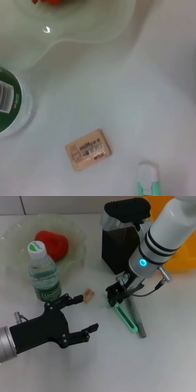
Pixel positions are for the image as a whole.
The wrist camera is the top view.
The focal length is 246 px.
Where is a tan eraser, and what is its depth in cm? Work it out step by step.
Location: (88, 155)
Opposite edges: (70, 159), (106, 140)
Size in the image = sqrt((106 - 70)**2 + (159 - 140)**2) = 41 px
True size ~ 3.2 cm
Depth = focal length * true size / size in the image = 246 * 3.2 / 41 = 19.2 cm
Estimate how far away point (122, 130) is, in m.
0.201
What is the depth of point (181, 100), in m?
0.195
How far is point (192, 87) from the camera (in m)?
0.195
